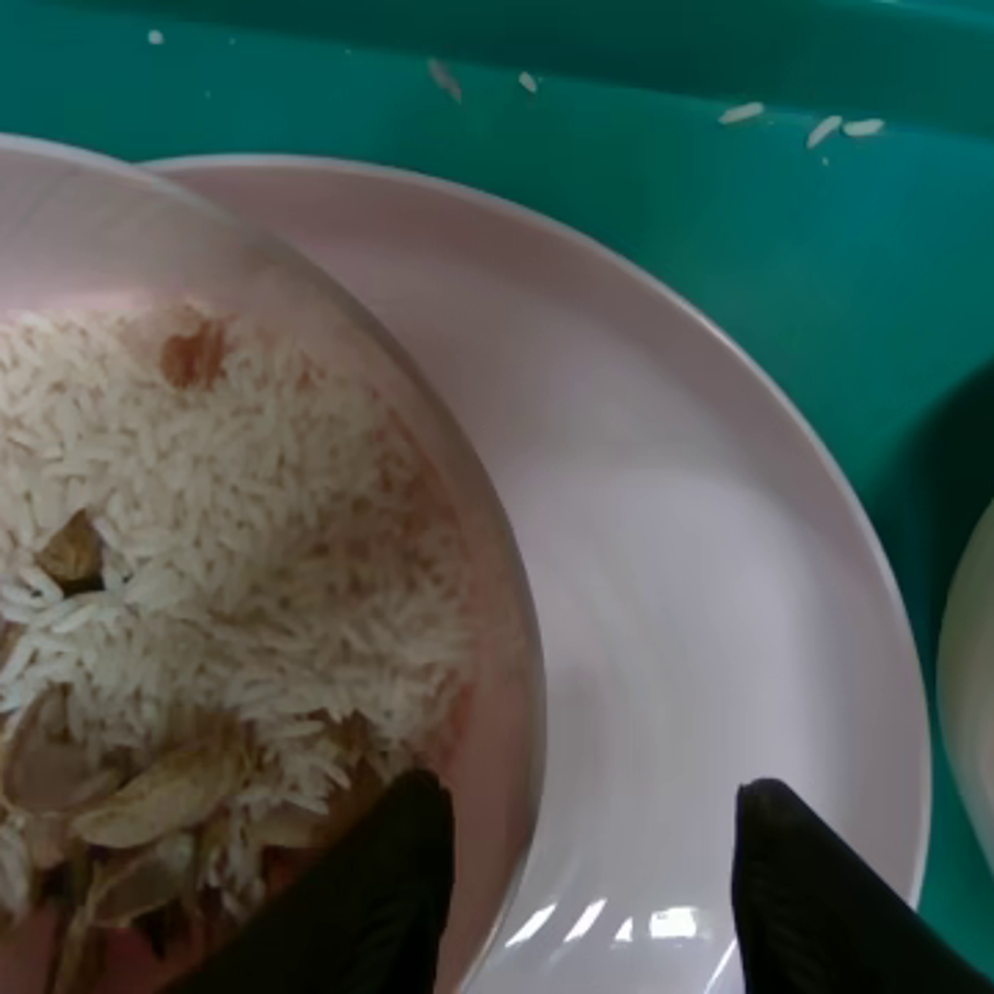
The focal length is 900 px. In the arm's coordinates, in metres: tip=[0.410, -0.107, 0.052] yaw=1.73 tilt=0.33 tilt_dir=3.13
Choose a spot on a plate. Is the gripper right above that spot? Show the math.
Plate: pixel (733, 661)
Spot straight below the gripper: (571, 659)
Error right in the image ≈ 0.027 m
Error up in the image ≈ 0.000 m
Image right, in the arm's axes = (cos(yaw), sin(yaw)) = (cos(1.73), sin(1.73)) = (-0.159, 0.987)
Image up, in the arm's axes = (-sin(yaw), cos(yaw)) = (-0.987, -0.159)
Move = error right · image right + error up · image up = 0.027 · (-0.159, 0.987) + 0.000 · (-0.987, -0.159) = (-0.004, 0.027) m
New position = tip + move = (0.410, -0.107) + (-0.004, 0.027) = (0.406, -0.080) m
Distance to move = √((-0.004)² + 0.027²) = 0.027 m
Lined up (within 0.02 m)? 0.027 ≥ 0.02, so no
